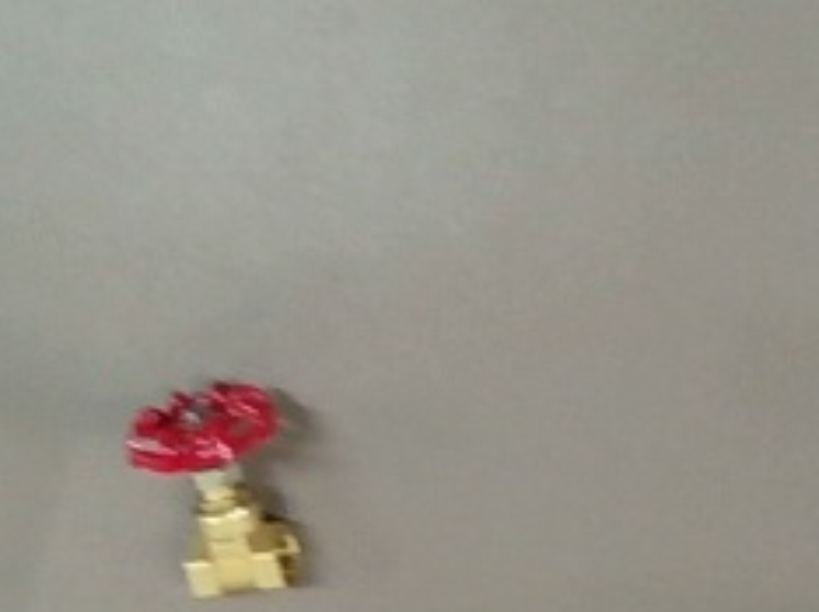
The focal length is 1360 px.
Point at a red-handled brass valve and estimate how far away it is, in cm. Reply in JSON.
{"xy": [194, 438], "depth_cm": 44.8}
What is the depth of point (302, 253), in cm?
47.4
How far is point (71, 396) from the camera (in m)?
0.493
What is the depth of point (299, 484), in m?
0.491
